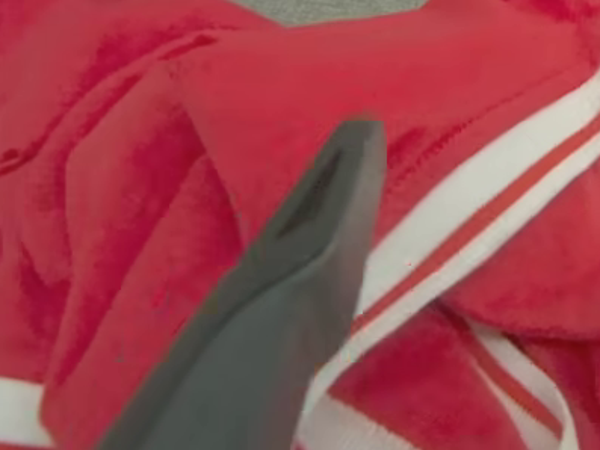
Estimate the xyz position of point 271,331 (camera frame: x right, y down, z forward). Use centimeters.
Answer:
(-0.2, 1.0, 7.9)

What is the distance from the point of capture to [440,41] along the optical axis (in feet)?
0.506

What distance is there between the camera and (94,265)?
16.1cm

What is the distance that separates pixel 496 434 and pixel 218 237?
65 millimetres

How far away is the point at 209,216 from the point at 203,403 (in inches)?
3.41

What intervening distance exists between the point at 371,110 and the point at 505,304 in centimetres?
4.5

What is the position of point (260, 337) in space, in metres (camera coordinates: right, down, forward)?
(-0.003, 0.011, 0.079)

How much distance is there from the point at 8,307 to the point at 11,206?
2.9 centimetres

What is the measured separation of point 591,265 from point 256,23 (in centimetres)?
11.6

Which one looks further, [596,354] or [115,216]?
[115,216]

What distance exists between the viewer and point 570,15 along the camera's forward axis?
164 millimetres

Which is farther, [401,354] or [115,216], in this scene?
[115,216]

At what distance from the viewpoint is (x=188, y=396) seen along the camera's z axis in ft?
0.241

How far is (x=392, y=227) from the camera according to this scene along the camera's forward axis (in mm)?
137

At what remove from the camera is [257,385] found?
7.6 centimetres

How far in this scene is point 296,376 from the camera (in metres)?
0.083

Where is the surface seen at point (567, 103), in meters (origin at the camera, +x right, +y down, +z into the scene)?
(0.056, -0.025, 0.149)

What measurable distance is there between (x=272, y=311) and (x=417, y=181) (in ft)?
0.207

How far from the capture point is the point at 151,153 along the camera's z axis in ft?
0.554

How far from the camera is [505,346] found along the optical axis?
14.1cm
